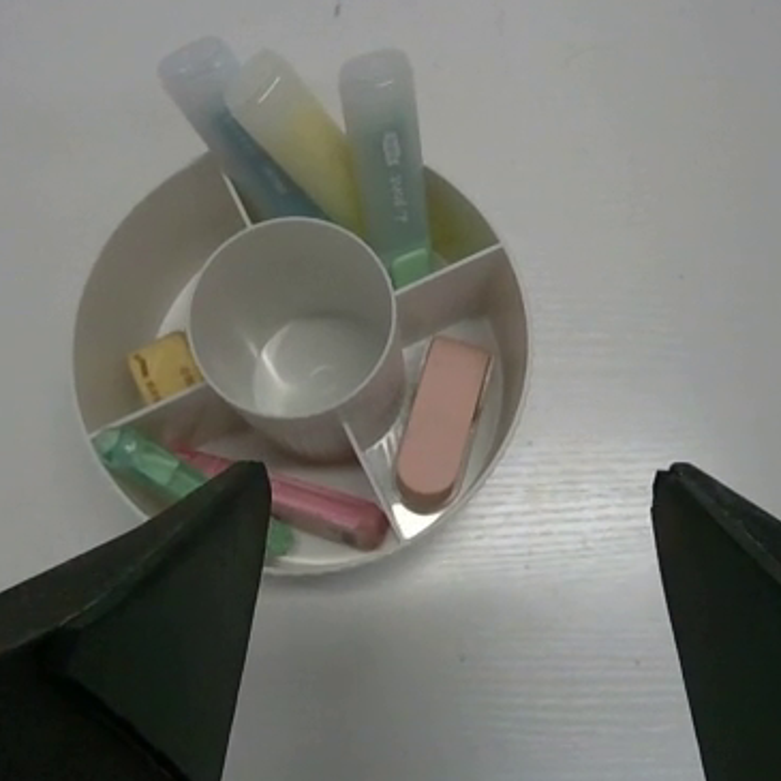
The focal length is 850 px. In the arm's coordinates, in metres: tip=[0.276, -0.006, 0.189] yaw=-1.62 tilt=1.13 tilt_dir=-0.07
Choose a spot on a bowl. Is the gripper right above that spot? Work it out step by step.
Bowl: at (140, 274)
Going straight down, the gripper lands at: (446, 549)
Gap right in the image ≈ -0.110 m
Gap up in the image ≈ 0.091 m
Image right, in the arm's axes = (cos(yaw), sin(yaw)) = (cos(-1.62), sin(-1.62)) = (-0.049, -0.999)
Image up, in the arm's axes = (-sin(yaw), cos(yaw)) = (0.999, -0.049)
Move = gap right × image right + gap up × image up = -0.110 × (-0.049, -0.999) + 0.091 × (0.999, -0.049) = (0.096, 0.105) m
Target = tip + move = (0.276, -0.006) + (0.096, 0.105) = (0.372, 0.099) m
Length of the move = √(0.096² + 0.105²) = 0.142 m
Lined up (within 0.02 m)? 0.142 ≥ 0.02, so no
